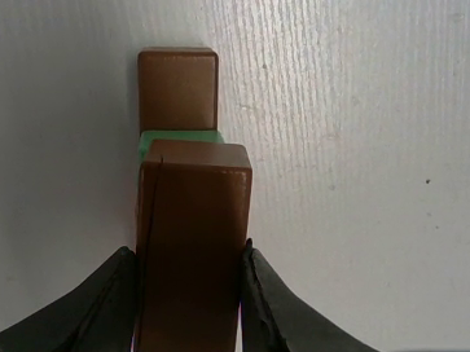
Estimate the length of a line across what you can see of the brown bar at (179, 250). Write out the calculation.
Physical size: about 2.7 cm
Opposite edges: (137, 247), (239, 255)
Size in the image = sqrt((239 - 137)^2 + (255 - 247)^2) = 102 px
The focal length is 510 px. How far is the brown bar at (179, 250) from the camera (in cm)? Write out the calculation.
Distance = focal length * physical size / size in the image = 510 * 2.7 / 102 = 13.5 cm
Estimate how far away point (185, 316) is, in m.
0.142
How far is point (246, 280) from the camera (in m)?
0.120
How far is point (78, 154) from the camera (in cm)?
22.3
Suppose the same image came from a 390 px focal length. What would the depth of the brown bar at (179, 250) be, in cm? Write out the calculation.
Distance = focal length * physical size / size in the image = 390 * 2.7 / 102 = 10.3 cm
